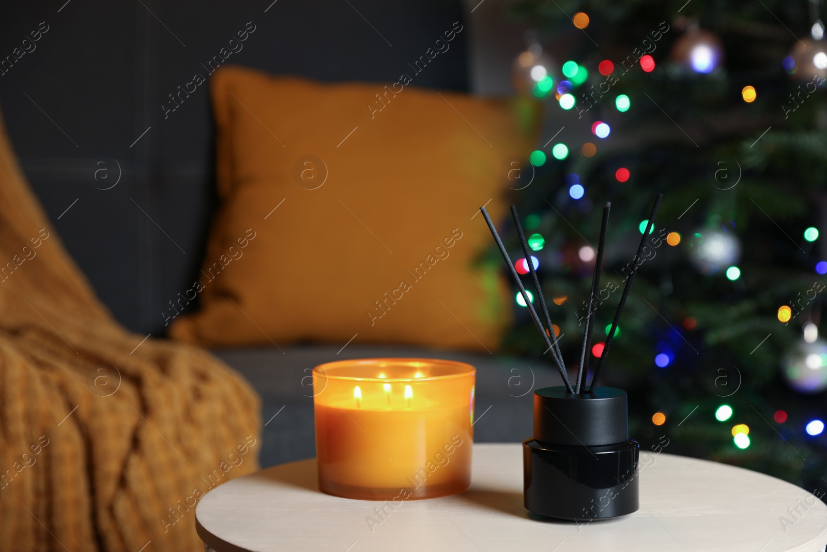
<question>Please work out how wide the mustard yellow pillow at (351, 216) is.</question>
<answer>around 41.9 centimeters</answer>
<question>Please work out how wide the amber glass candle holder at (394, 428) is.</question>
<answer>around 11.0 centimeters</answer>
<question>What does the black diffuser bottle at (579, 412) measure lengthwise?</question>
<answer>around 20.5 centimeters</answer>
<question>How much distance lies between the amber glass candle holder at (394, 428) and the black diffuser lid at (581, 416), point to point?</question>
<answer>around 13.1 centimeters</answer>
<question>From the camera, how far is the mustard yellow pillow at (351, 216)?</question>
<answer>around 165.0 centimeters</answer>
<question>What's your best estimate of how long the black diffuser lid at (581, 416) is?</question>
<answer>around 6.0 centimeters</answer>
